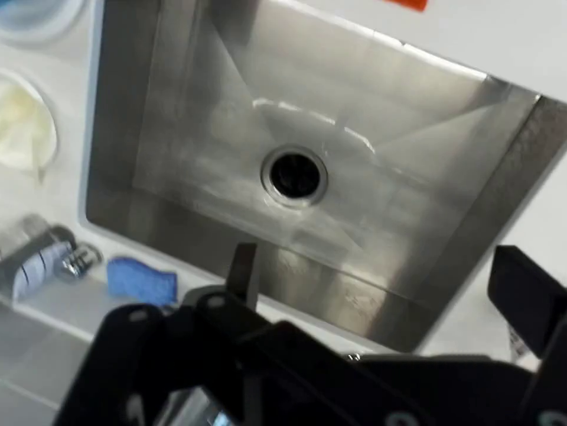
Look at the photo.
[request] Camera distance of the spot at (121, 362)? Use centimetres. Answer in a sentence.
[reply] The range from the camera to the spot at (121, 362) is 9.1 centimetres.
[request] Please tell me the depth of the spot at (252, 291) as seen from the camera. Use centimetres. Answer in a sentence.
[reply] Along the camera's viewing axis, the spot at (252, 291) is 13.6 centimetres out.
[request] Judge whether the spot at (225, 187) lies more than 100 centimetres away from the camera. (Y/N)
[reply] N
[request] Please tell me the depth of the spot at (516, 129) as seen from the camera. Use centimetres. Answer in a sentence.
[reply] Seen from the camera, the spot at (516, 129) lies at a depth of 61.9 centimetres.
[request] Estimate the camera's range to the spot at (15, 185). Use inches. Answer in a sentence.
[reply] From where the picture was taken, the spot at (15, 185) is about 28.4 inches away.
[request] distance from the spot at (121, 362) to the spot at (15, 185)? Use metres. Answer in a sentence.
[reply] The direct distance between the spot at (121, 362) and the spot at (15, 185) works out to 0.754 metres.
